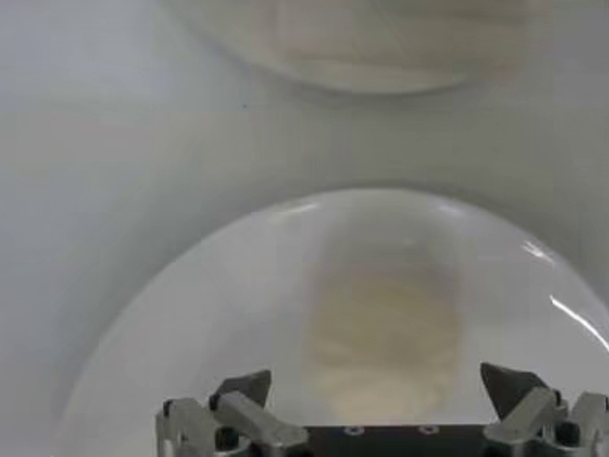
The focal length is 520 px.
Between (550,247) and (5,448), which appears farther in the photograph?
(550,247)

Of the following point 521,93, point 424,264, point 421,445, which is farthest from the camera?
point 521,93

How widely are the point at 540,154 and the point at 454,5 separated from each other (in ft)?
0.33

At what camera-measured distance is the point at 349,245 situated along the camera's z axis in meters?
0.27

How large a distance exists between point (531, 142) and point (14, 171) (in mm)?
285

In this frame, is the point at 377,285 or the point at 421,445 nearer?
the point at 421,445

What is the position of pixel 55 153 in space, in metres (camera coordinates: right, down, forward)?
(-0.129, -0.039, 0.286)

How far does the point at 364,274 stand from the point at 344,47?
0.408 ft

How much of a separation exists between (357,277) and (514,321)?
0.09 meters

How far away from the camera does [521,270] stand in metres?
0.27

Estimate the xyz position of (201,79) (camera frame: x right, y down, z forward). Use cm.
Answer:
(-5.5, -8.1, 29.4)

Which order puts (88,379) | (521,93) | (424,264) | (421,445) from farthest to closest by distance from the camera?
(521,93) > (424,264) > (88,379) > (421,445)

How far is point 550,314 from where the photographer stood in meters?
0.27

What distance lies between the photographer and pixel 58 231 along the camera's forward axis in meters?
0.28

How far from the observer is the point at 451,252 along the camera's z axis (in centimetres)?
27.0

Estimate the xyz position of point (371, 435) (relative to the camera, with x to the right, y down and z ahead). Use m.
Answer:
(0.021, 0.064, 0.154)

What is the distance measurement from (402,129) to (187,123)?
0.390 ft

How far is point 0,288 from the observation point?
10.87 inches

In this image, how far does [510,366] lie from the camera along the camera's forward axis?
0.903 feet

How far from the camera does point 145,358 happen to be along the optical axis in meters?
0.26

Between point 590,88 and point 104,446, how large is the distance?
335 mm

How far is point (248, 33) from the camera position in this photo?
0.949 ft
